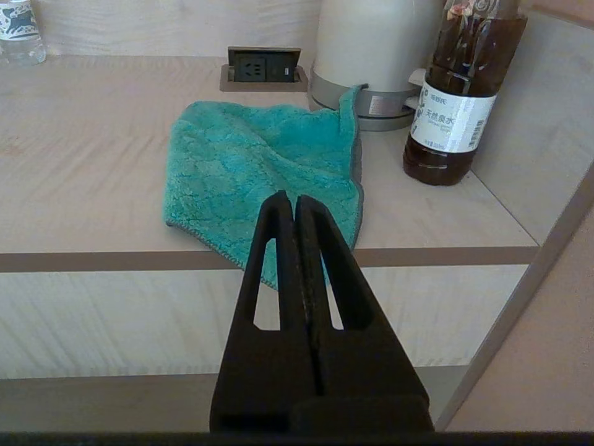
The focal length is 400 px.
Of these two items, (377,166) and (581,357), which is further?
(377,166)

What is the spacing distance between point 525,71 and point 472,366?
317 mm

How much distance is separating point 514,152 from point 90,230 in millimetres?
388

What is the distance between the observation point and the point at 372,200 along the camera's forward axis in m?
0.388

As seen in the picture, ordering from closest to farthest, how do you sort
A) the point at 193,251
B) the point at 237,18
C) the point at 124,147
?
the point at 193,251
the point at 124,147
the point at 237,18

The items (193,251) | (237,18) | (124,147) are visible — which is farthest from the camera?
(237,18)

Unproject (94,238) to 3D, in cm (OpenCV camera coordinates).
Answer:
(-17.2, 1.3, 32.5)

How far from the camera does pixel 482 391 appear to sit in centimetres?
48.2

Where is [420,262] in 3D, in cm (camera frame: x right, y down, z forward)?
(10.4, 3.4, 34.7)

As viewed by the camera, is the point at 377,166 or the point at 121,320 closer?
the point at 121,320

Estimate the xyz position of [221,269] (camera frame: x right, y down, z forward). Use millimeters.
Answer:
(-64, 39, 330)

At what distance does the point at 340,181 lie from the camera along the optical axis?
37.9cm

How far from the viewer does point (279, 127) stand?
45.4 centimetres

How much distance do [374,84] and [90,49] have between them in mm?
557

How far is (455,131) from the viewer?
1.223 ft

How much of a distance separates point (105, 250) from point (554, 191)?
0.370 metres

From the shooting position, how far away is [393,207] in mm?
381

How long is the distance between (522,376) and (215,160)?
37.9cm

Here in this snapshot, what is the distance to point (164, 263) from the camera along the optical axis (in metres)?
0.322

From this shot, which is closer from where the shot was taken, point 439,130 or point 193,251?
point 193,251

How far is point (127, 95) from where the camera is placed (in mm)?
577

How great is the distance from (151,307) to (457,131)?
0.320 meters

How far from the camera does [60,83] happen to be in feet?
1.961
